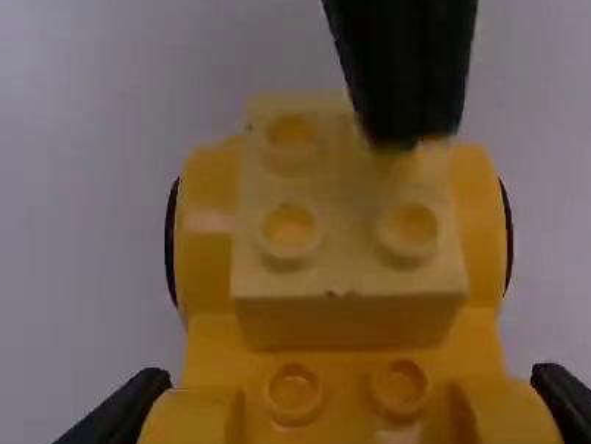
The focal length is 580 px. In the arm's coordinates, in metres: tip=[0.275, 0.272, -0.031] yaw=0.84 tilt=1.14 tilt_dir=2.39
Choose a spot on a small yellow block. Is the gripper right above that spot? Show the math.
Small yellow block: pixel (347, 259)
Spot straight below the gripper: (358, 400)
Error right in the image ≈ -0.002 m
Error up in the image ≈ 0.010 m
Image right, in the arm's axes = (cos(yaw), sin(yaw)) = (cos(0.84), sin(0.84)) = (0.667, 0.745)
Image up, in the arm's axes = (-sin(yaw), cos(yaw)) = (-0.745, 0.667)
Move = error right × image right + error up × image up = -0.002 × (0.667, 0.745) + 0.010 × (-0.745, 0.667) = (-0.009, 0.005) m
New position = tip + move = (0.275, 0.272) + (-0.009, 0.005) = (0.266, 0.277) m
Distance to move = √((-0.009)² + 0.005²) = 0.010 m
Lined up (within 0.02 m)? 0.010 < 0.02, so yes
